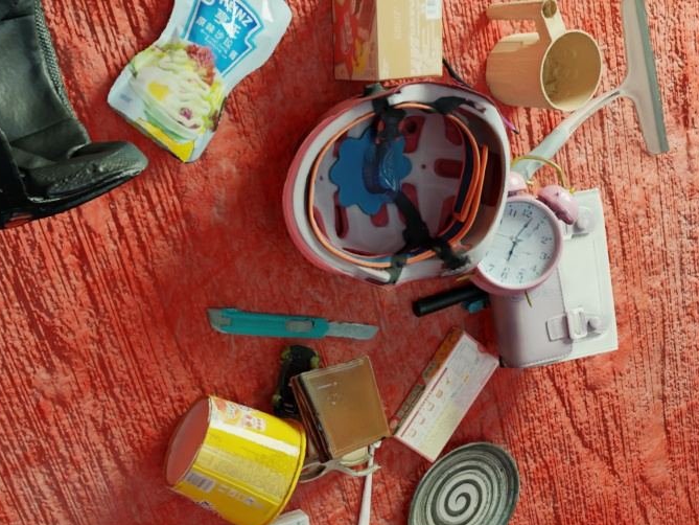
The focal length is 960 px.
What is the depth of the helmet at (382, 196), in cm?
100.6
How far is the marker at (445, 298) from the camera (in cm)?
116.4
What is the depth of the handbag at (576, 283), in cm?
114.6
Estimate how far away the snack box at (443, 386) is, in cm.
119.4
